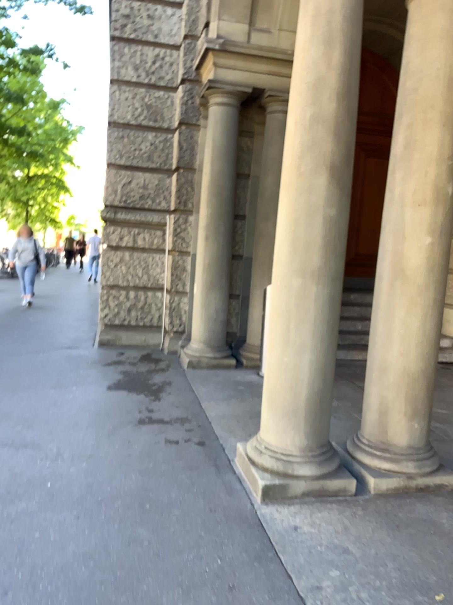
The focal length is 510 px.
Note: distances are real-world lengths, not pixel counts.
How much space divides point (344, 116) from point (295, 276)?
91 centimetres

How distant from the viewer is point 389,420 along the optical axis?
313 cm

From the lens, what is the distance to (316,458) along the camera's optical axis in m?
2.98

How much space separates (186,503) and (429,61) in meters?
2.82

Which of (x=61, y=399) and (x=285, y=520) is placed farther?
(x=61, y=399)

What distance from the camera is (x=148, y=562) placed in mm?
2250

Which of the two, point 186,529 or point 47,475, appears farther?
point 47,475

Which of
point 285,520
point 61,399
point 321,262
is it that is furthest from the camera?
point 61,399

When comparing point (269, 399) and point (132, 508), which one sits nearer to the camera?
point (132, 508)

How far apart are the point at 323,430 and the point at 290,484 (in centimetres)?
38

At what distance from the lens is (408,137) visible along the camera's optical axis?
294cm

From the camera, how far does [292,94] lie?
2793mm

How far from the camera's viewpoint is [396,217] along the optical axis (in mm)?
3029

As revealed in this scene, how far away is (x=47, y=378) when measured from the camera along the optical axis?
498cm

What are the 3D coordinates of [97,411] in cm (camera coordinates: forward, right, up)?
(415, -107, -90)

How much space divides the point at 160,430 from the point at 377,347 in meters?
1.72

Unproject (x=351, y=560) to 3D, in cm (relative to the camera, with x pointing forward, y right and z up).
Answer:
(233, 57, -118)

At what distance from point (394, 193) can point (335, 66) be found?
0.80m

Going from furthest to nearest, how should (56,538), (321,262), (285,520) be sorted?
(321,262) > (285,520) > (56,538)

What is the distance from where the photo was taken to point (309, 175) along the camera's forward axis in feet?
9.16

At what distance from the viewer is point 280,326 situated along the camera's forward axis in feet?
9.57

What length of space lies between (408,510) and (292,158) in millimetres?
2039

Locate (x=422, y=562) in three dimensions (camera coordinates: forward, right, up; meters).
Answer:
(2.34, 0.90, -1.20)
